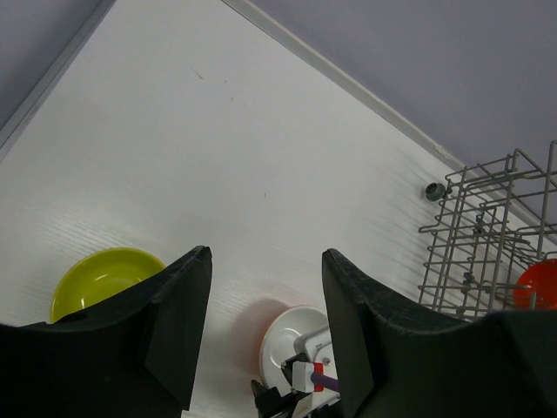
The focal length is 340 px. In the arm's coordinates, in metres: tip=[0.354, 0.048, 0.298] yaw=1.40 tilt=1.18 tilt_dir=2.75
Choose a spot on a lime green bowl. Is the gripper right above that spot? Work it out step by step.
Lime green bowl: at (110, 270)
Spot straight below the gripper: (164, 280)
Gap right in the picture ~ -0.057 m
Gap up in the picture ~ 0.009 m
Picture right, in the arm's axes = (cos(yaw), sin(yaw)) = (cos(1.40), sin(1.40)) = (0.170, 0.985)
Picture up, in the arm's axes = (-sin(yaw), cos(yaw)) = (-0.985, 0.170)
Move = gap right * picture right + gap up * picture up = -0.057 * (0.170, 0.985) + 0.009 * (-0.985, 0.170) = (-0.019, -0.055) m
Goal = tip + move = (0.354, 0.048) + (-0.019, -0.055) = (0.335, -0.007) m
Length of the move = sqrt((-0.019)**2 + (-0.055)**2) = 0.058 m
Lined up (within 0.02 m)? 0.058 >= 0.02, so no
